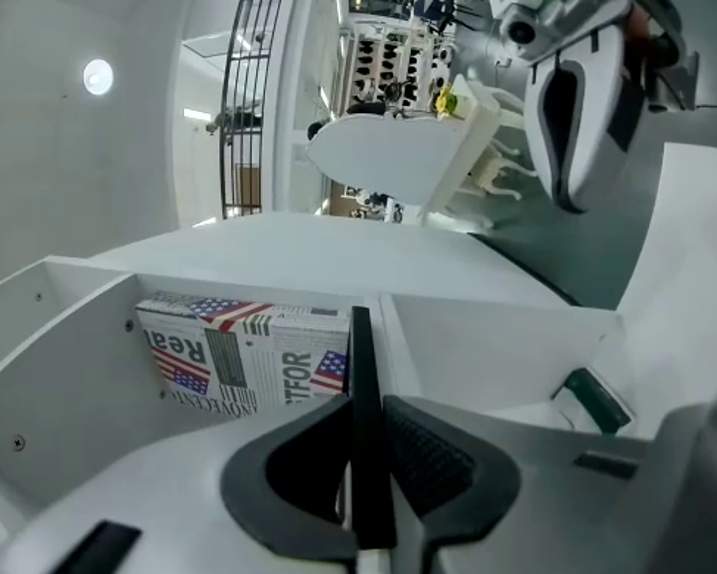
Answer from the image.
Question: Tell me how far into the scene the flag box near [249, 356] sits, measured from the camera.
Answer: about 21.6 cm

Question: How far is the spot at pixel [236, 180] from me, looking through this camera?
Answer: about 366.8 cm

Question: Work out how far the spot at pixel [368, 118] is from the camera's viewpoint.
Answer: about 101.1 cm

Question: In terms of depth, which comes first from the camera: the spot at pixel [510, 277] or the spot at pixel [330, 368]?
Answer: the spot at pixel [330, 368]

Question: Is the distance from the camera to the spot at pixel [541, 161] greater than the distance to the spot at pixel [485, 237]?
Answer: no

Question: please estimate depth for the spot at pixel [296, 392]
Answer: about 24.0 cm

